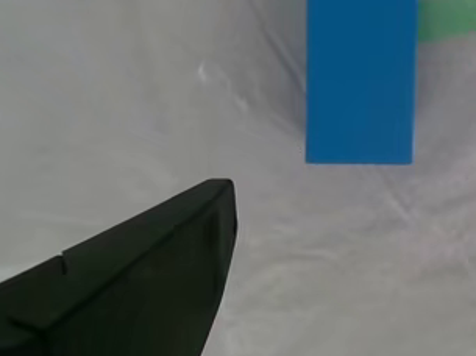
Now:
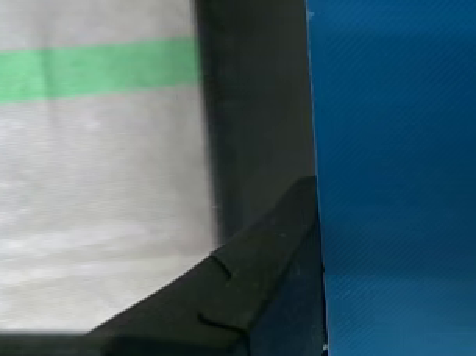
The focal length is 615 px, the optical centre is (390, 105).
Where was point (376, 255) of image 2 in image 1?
moved
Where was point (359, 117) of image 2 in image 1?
moved
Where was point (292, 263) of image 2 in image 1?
on the gripper
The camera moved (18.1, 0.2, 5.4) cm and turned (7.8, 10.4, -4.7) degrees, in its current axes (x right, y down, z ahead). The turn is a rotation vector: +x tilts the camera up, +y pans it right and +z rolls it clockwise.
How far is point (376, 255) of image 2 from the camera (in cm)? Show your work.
Same point in image 1: it moved, so can't triangulate
Estimated depth ~ 8.8 cm
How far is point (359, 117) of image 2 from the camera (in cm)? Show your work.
Same point in image 1: it moved, so can't triangulate
Estimated depth ~ 8.2 cm
